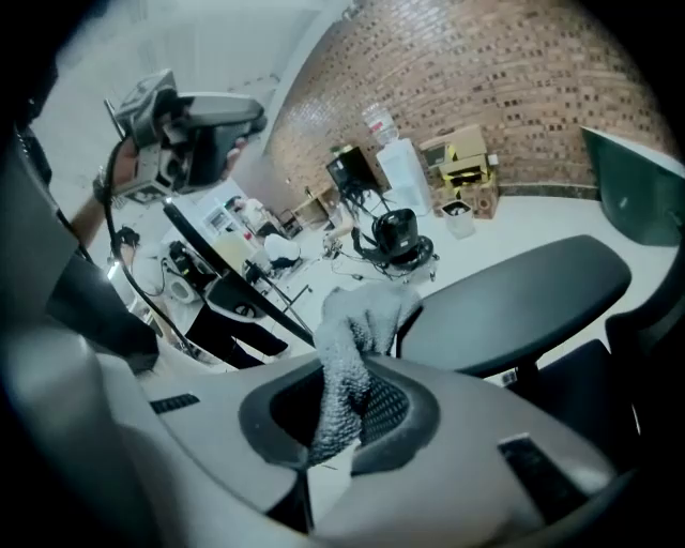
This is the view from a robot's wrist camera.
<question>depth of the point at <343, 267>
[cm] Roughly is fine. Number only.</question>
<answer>205</answer>
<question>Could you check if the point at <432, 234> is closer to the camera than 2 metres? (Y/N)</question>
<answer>Y.</answer>
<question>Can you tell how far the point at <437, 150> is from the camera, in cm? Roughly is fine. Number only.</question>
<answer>112</answer>
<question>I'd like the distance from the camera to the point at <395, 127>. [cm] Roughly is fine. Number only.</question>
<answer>136</answer>
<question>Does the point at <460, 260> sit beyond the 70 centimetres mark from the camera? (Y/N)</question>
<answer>Y.</answer>
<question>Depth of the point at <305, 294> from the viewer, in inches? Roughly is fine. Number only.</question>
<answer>82</answer>
